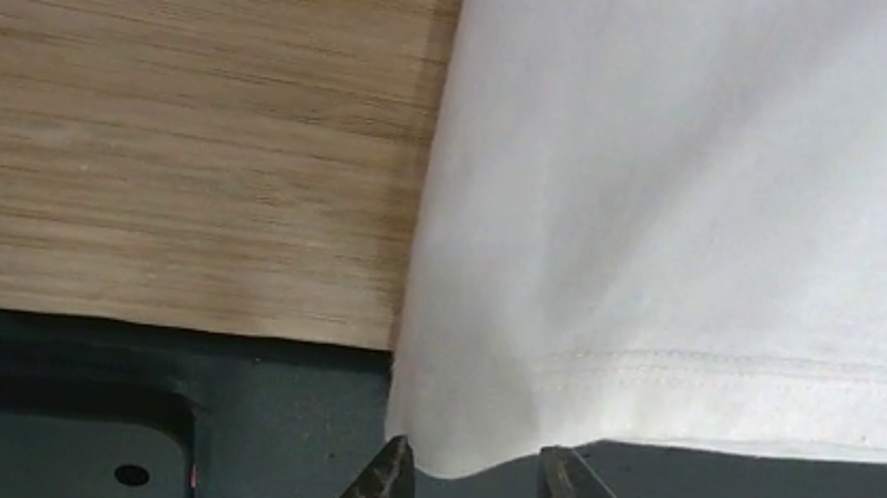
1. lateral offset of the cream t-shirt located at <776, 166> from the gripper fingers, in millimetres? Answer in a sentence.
The arm's lateral step to align the jaws with the cream t-shirt located at <776, 166> is 49 millimetres right.
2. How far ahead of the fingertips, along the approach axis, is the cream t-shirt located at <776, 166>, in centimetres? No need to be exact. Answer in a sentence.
Looking down the gripper's axis, the fingertips are behind the cream t-shirt located at <776, 166> by 3 centimetres.
